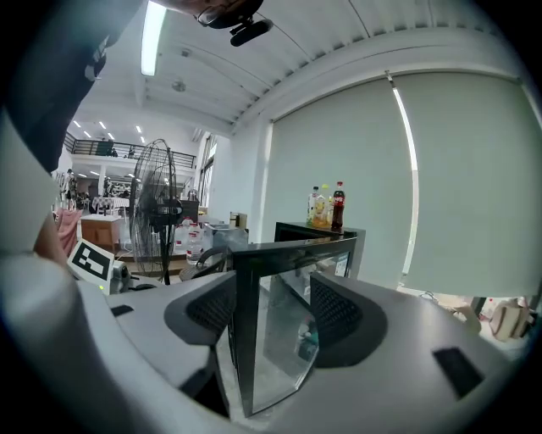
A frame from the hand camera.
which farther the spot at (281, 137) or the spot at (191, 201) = The spot at (191, 201).
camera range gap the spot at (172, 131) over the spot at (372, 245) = 13 feet.
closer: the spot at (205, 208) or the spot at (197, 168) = The spot at (205, 208).
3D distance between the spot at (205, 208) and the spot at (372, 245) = 14 feet.
